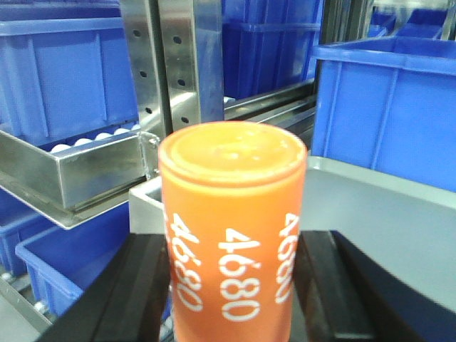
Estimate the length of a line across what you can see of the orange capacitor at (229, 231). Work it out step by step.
Physical size: about 4.0 cm
Edge pixels: (165, 231), (299, 231)
Size in pixels = 299 - 165 = 134 px
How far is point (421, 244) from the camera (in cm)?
34.9
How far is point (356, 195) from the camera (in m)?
0.434
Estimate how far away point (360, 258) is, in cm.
9.4
